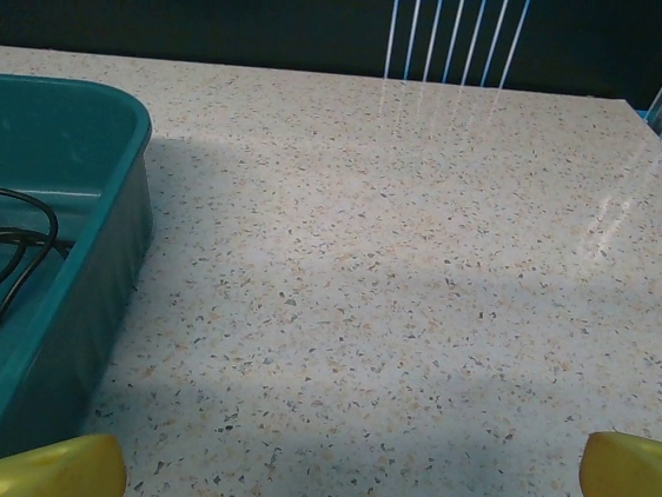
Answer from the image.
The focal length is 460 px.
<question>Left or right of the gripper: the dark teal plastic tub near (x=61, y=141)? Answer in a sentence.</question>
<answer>I'd say left.</answer>
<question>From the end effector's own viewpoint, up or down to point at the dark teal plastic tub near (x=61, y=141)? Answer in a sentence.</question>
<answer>I'd say up.</answer>
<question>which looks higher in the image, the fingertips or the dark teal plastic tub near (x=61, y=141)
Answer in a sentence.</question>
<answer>The dark teal plastic tub near (x=61, y=141) is higher in the image.</answer>
